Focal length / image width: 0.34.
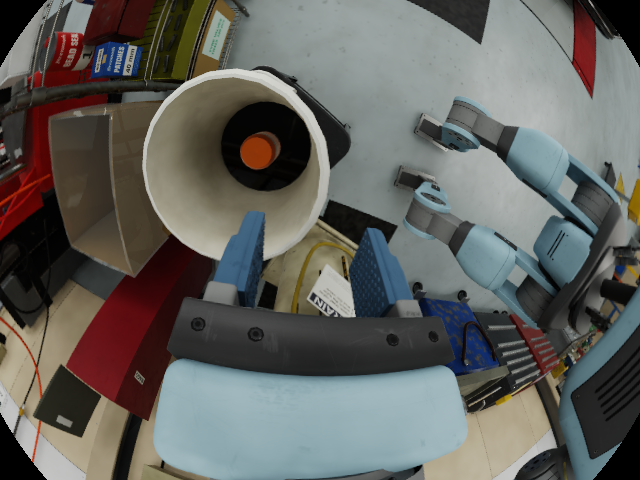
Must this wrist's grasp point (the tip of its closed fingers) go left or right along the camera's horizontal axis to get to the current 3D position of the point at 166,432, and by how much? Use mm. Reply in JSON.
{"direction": "left", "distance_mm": 32}

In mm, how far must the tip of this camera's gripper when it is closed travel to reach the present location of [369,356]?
82

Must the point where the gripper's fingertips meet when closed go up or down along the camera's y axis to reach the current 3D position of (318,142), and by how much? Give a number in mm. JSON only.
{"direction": "up", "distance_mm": 99}

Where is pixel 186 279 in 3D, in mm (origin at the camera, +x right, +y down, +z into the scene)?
(-679, 201, 960)

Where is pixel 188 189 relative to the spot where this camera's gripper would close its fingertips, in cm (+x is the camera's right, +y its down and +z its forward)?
(-20.6, -8.4, 17.0)

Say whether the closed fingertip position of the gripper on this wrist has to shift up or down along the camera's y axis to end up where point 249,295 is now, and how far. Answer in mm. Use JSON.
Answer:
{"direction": "down", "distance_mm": 21}

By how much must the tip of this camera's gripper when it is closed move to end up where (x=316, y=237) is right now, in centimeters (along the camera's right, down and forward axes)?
(-1.3, -1.6, 100.9)

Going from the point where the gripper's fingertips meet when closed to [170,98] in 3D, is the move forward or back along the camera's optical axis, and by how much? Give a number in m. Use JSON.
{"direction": "forward", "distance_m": 0.032}

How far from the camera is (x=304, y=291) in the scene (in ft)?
2.662

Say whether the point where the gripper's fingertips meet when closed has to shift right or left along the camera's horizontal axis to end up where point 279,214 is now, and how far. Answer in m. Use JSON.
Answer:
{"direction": "left", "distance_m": 0.061}

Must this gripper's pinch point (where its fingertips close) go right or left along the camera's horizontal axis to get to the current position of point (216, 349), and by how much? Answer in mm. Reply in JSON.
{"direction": "left", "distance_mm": 23}

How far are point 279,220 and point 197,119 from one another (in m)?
0.208

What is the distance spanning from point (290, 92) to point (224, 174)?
0.949 ft

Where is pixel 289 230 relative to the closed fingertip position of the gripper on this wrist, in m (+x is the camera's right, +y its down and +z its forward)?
(-0.035, -0.015, 0.153)

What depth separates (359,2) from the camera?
59.0cm

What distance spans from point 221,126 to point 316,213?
28.9cm

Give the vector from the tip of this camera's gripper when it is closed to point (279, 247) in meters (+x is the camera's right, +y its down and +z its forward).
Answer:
(-0.045, 0.007, 0.139)

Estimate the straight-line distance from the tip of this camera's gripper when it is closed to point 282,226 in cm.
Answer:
18.8

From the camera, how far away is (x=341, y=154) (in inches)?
16.88

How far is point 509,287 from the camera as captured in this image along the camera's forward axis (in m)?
0.471
